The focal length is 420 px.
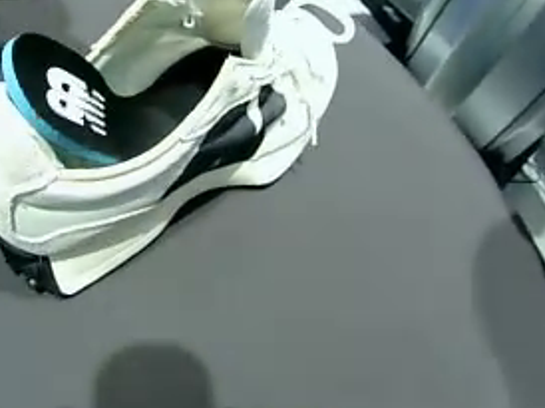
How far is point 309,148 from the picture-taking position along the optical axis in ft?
1.10

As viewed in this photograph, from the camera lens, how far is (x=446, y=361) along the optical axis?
0.943 ft

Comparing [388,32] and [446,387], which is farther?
[388,32]

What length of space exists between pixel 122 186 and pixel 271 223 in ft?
0.44

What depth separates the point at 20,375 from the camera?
18.8 cm

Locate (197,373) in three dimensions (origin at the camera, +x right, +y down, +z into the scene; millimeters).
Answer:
(-41, 96, 224)

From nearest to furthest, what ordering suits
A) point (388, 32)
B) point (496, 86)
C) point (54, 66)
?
point (54, 66)
point (496, 86)
point (388, 32)

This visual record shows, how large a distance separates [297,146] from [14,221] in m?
0.19

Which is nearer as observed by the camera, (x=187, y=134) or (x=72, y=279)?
(x=187, y=134)

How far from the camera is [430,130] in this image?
16.14 inches

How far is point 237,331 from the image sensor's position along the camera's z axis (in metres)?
0.24

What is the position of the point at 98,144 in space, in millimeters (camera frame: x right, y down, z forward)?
(-73, -27, 169)

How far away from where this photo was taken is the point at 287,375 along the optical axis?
242 millimetres

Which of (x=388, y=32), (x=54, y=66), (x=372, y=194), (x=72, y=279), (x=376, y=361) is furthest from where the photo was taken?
(x=388, y=32)

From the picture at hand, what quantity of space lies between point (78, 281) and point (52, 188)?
83 millimetres

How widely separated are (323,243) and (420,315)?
0.09 meters

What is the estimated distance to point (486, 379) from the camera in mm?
294

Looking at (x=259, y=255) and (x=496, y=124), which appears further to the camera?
(x=496, y=124)

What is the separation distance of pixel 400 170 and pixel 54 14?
345 millimetres

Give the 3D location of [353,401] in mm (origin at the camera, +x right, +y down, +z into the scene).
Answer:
(57, 122, 248)

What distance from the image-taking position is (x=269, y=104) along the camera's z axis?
0.815ft

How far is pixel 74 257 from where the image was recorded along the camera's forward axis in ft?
0.67

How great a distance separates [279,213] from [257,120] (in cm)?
8.0
